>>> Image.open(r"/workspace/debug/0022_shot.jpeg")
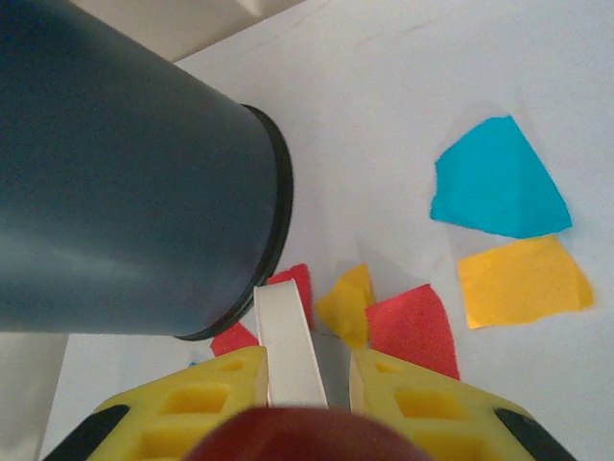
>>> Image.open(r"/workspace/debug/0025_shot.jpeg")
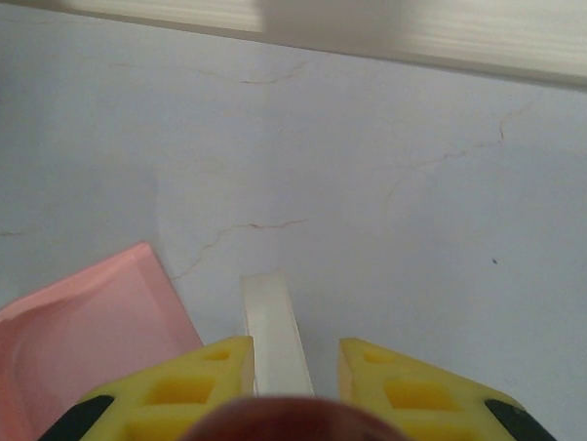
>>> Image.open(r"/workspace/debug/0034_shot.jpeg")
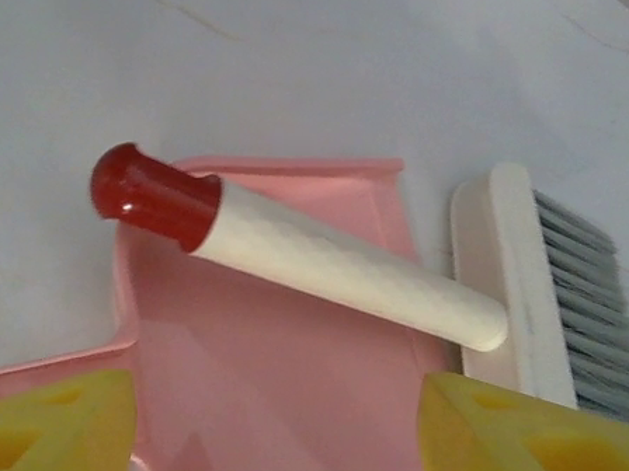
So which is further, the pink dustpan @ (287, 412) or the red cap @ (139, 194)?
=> The pink dustpan
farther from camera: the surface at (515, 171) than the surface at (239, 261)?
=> Yes
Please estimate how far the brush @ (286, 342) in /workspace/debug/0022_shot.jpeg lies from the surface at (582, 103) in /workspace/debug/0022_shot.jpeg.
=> 18.9 centimetres
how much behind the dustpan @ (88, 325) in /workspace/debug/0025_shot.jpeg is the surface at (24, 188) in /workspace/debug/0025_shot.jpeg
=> 5.7 centimetres
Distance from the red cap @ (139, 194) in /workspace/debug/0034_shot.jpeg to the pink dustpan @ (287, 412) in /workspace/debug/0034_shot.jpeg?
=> 9.1 centimetres
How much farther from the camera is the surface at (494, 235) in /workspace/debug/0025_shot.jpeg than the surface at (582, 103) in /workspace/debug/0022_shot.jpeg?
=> 12.4 centimetres
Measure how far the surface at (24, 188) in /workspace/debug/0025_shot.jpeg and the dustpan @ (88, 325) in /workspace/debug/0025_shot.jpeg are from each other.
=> 14.7 centimetres
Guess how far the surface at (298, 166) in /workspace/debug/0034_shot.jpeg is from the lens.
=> 21.8 centimetres
